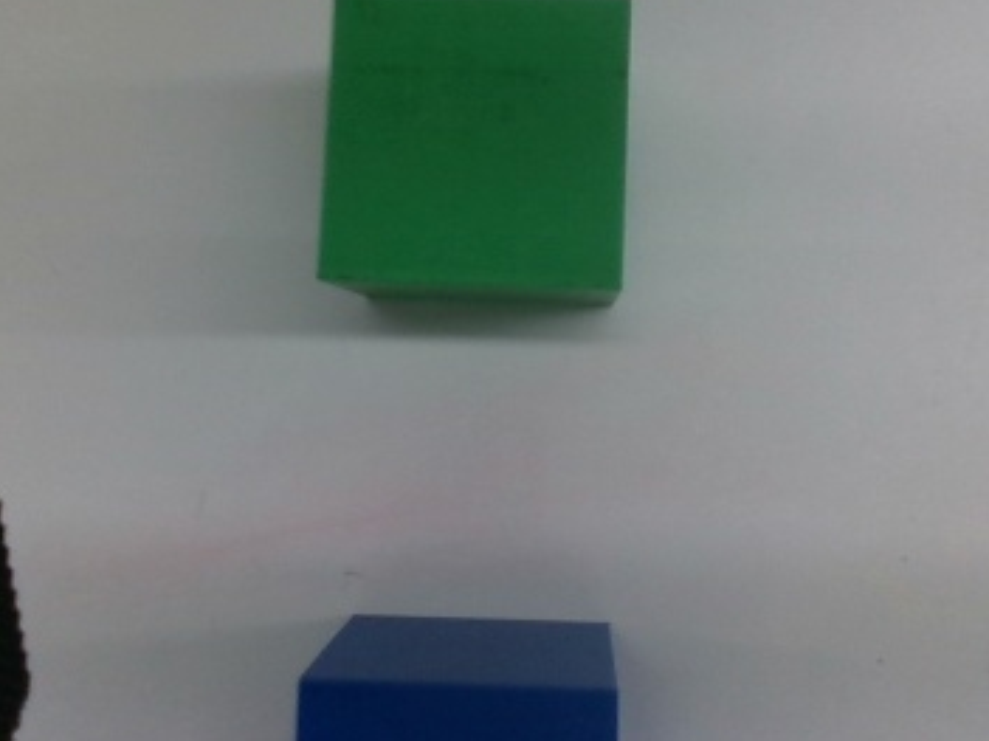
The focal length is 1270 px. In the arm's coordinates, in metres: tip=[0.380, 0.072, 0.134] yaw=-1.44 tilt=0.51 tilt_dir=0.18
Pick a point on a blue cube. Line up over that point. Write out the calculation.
Blue cube: pixel (457, 686)
Spot straight below the gripper: (522, 520)
Gap right in the image ≈ -0.011 m
Gap up in the image ≈ -0.022 m
Image right, in the arm's axes = (cos(yaw), sin(yaw)) = (cos(-1.44), sin(-1.44)) = (0.130, -0.991)
Image up, in the arm's axes = (-sin(yaw), cos(yaw)) = (0.991, 0.130)
Move = gap right * image right + gap up * image up = -0.011 * (0.130, -0.991) + (-0.022) * (0.991, 0.130) = (-0.023, 0.008) m
Target = tip + move = (0.380, 0.072) + (-0.023, 0.008) = (0.357, 0.080) m
Distance to move = sqrt((-0.023)^2 + 0.008^2) = 0.024 m
Already lined up (within 0.02 m)? 0.024 >= 0.02, so no
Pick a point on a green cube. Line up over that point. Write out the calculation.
Green cube: pixel (480, 147)
Spot straight below the gripper: (522, 520)
Gap right in the image ≈ -0.006 m
Gap up in the image ≈ 0.061 m
Image right, in the arm's axes = (cos(yaw), sin(yaw)) = (cos(-1.44), sin(-1.44)) = (0.130, -0.991)
Image up, in the arm's axes = (-sin(yaw), cos(yaw)) = (0.991, 0.130)
Move = gap right * image right + gap up * image up = -0.006 * (0.130, -0.991) + 0.061 * (0.991, 0.130) = (0.060, 0.014) m
Target = tip + move = (0.380, 0.072) + (0.060, 0.014) = (0.440, 0.086) m
Distance to move = sqrt(0.060^2 + 0.014^2) = 0.062 m
Already lined up (within 0.02 m)? 0.062 >= 0.02, so no
